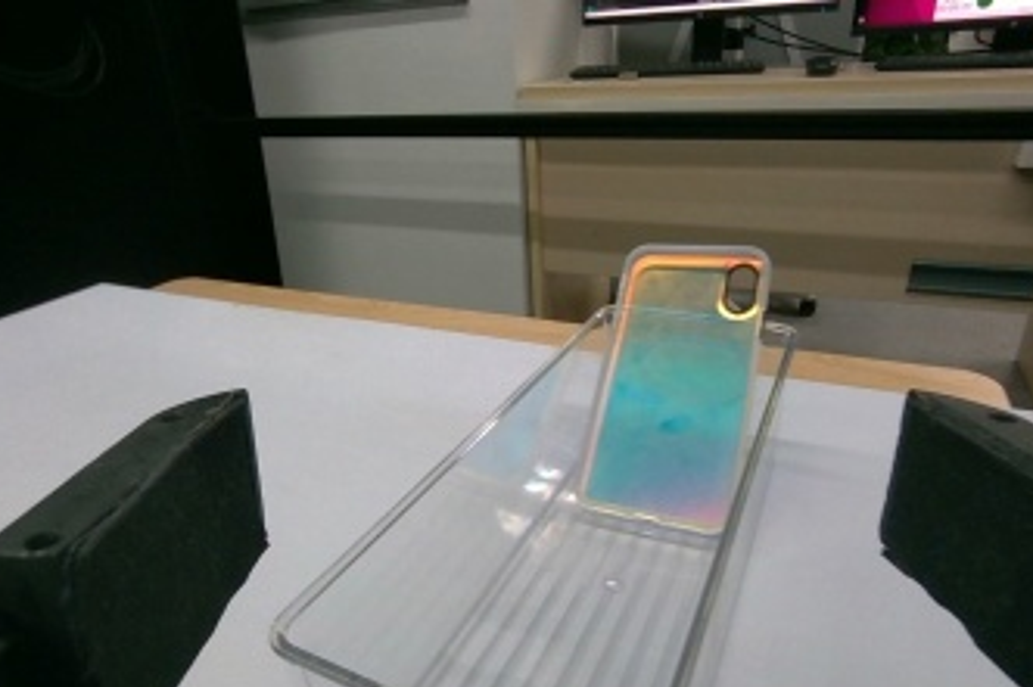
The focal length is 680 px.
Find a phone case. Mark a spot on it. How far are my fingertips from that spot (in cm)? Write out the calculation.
Where the fingertips would meet: pixel (562, 411), depth ≈ 11.2 cm
Phone case: pixel (664, 461), depth ≈ 31.7 cm
Forward = object depth - fingertip depth = 31.7 - 11.2 = 20.5 cm
Right of the fingertips ≈ 6.4 cm
Down from the fingertips ≈ 3.6 cm
Total distance = √(forward² + right² + down²) = √(20.5² + 6.4² + 3.6²) = 21.8 cm
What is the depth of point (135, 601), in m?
0.066
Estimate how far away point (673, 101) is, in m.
1.321
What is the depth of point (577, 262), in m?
1.621
